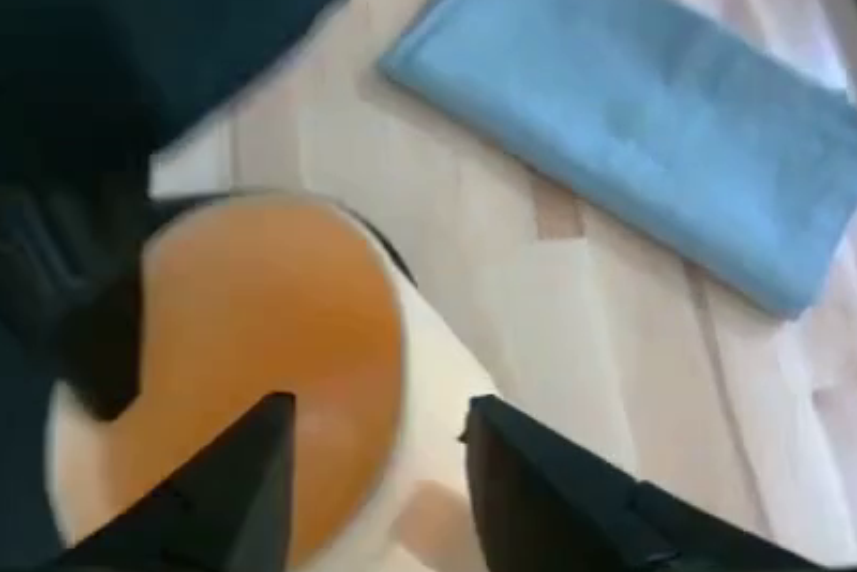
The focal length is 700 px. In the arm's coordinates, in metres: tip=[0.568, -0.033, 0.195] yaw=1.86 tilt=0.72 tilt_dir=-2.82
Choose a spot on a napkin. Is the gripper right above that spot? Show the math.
Napkin: pixel (643, 114)
Spot straight below the gripper: (362, 525)
Error right in the picture ≈ 0.143 m
Error up in the picture ≈ 0.197 m
Picture right, in the arm's axes = (cos(yaw), sin(yaw)) = (cos(1.86), sin(1.86)) = (-0.285, 0.958)
Picture up, in the arm's axes = (-sin(yaw), cos(yaw)) = (-0.958, -0.285)
Move = error right · picture right + error up · picture up = 0.143 · (-0.285, 0.958) + 0.197 · (-0.958, -0.285) = (-0.229, 0.081) m
Target = tip + move = (0.568, -0.033) + (-0.229, 0.081) = (0.339, 0.048) m
Length of the move = √((-0.229)² + 0.081²) = 0.243 m
Lined up (within 0.02 m)? 0.243 ≥ 0.02, so no
